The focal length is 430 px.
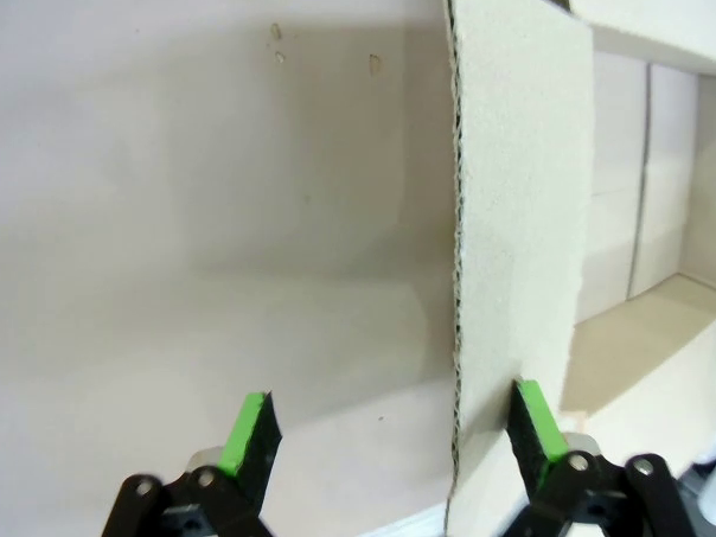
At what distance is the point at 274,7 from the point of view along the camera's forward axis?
19.4cm

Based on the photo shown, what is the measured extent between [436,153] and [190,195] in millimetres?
149

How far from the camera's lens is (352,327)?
28.0 centimetres

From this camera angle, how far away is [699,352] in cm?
31.9

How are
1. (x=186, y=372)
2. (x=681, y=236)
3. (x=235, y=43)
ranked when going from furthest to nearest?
1. (x=681, y=236)
2. (x=186, y=372)
3. (x=235, y=43)

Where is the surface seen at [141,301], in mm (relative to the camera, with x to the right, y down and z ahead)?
(-122, 19, 221)

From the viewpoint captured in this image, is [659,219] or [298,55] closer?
[298,55]

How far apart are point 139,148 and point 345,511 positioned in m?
0.338

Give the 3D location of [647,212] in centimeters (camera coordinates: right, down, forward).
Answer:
(29.4, -5.7, 36.5)

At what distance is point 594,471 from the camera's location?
85 millimetres

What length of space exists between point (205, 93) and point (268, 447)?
0.170m

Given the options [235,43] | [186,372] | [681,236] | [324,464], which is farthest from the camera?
[681,236]

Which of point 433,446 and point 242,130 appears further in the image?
point 433,446

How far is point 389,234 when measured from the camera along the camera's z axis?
0.875 feet

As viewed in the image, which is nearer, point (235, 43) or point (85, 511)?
point (235, 43)

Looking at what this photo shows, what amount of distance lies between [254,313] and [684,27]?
333 millimetres

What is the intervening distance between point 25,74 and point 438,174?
0.816ft

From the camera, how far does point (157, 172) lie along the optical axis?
0.202 m

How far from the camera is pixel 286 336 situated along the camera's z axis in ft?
0.865

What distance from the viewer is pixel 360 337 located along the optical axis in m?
0.285

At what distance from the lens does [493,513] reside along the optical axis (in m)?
0.170

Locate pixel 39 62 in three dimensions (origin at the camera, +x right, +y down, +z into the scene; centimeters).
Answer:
(-16.1, -10.4, 15.6)

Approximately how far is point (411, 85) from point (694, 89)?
0.376m
